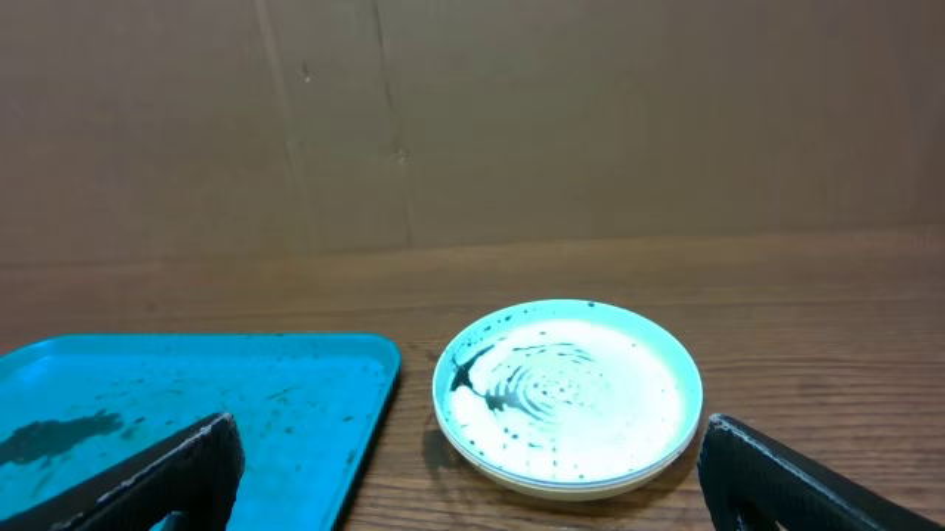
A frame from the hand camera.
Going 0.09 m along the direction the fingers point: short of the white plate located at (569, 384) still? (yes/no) Yes
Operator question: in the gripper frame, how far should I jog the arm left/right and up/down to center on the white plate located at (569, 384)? Right by 0.072 m / down by 0.155 m
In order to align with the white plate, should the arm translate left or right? right
